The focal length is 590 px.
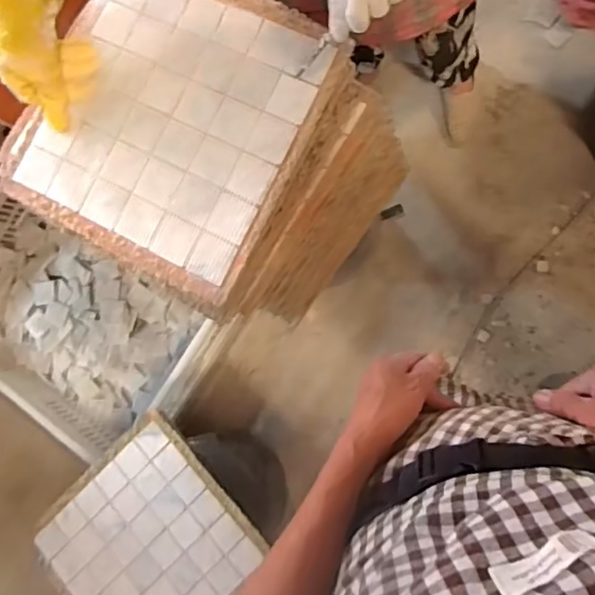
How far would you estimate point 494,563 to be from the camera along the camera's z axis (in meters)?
0.298

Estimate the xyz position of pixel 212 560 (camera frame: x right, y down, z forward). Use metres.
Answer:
(-0.142, 0.453, 1.098)

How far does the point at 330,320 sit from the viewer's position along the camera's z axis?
56.64 inches

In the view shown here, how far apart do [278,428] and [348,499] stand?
97.4 centimetres

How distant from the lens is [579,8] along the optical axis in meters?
1.228

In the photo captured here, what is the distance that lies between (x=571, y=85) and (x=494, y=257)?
463 mm

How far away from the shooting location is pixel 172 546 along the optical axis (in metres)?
1.106

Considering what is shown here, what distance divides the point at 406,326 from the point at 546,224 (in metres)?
0.409

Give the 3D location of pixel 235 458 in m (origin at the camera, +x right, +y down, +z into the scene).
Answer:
(-0.130, 0.350, 1.368)

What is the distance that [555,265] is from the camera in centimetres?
127.8

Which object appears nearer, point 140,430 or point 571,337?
point 140,430

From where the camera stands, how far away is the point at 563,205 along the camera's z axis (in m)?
1.306

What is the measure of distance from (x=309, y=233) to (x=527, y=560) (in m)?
0.611

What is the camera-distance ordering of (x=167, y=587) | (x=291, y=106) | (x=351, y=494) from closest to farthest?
(x=351, y=494) → (x=291, y=106) → (x=167, y=587)

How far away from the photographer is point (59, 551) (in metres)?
1.163

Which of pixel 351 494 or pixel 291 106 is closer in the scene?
pixel 351 494

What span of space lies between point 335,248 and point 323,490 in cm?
53.3

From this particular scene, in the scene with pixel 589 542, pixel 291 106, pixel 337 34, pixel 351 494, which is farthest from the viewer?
pixel 291 106

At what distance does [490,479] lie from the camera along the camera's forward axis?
42.5cm

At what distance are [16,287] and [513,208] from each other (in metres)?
1.165

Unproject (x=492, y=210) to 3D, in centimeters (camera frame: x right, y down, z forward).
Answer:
(46.5, -20.7, 133.8)

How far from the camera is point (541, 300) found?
4.256ft

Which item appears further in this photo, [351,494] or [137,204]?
[137,204]
